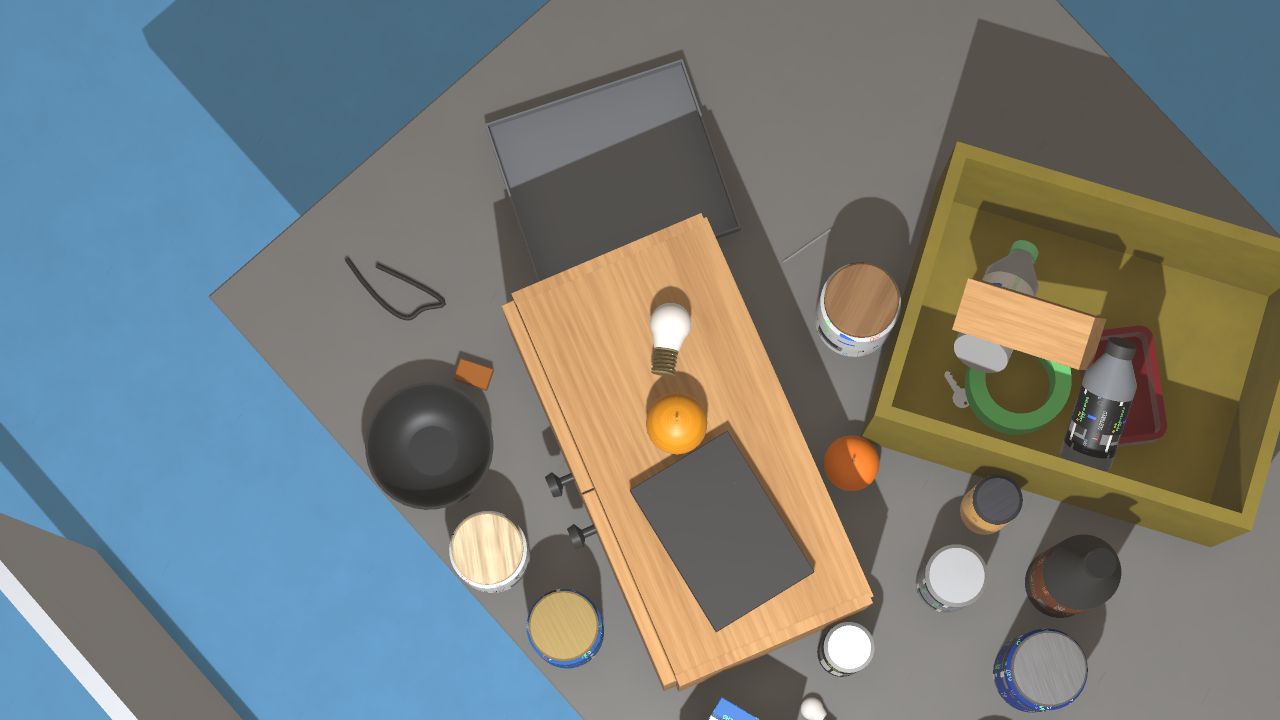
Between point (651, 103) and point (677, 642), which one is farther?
point (651, 103)

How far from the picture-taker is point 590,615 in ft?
9.797

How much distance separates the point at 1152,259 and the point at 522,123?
715 mm

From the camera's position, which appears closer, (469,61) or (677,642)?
(677,642)

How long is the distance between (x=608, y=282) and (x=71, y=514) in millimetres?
1221

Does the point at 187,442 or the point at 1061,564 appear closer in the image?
the point at 1061,564

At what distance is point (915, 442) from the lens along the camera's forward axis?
303.6 cm

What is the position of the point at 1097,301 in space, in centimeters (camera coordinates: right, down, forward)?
(50.6, -6.5, 316.8)

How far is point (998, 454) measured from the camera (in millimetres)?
2936

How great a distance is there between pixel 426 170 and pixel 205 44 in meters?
0.903

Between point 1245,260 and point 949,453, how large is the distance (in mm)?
374

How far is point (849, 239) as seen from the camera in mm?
3183

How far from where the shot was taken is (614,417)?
116.22 inches

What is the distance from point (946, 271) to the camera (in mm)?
3174

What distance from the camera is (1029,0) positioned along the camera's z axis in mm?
3220

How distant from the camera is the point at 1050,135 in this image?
3198mm

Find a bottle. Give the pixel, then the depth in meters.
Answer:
(1073, 576), 2.899 meters

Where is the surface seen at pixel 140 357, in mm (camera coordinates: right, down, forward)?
(-685, -3, 3928)

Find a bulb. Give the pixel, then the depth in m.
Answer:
(668, 336), 2.926 m
